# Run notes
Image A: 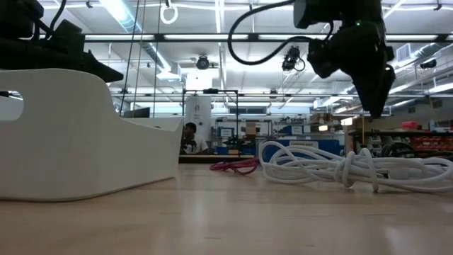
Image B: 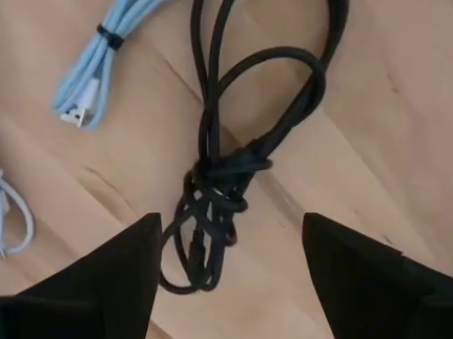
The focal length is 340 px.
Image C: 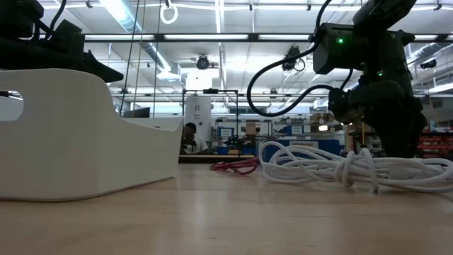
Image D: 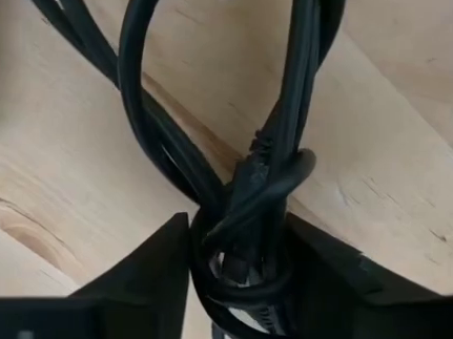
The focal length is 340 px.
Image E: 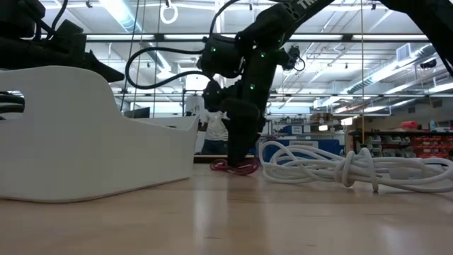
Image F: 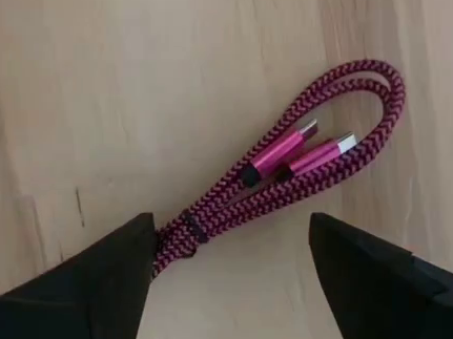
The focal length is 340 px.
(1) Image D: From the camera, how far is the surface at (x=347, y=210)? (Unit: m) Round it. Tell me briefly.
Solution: Looks like 0.11 m.
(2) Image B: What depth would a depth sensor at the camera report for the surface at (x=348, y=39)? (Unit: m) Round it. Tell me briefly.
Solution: Close to 0.16 m.
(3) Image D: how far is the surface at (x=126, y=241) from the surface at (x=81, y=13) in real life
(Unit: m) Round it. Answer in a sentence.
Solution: They're about 0.08 m apart.
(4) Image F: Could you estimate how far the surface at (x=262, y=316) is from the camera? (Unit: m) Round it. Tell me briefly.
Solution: Estimated at 0.12 m.
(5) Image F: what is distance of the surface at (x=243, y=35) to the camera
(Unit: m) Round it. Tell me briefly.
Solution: Around 0.12 m.
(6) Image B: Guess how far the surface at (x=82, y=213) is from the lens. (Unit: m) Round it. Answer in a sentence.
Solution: The camera is 0.21 m from the surface at (x=82, y=213).
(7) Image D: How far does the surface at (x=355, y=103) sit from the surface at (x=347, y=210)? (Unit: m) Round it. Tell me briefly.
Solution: Roughly 0.04 m.
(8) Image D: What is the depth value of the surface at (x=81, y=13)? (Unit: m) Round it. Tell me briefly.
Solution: Around 0.09 m.
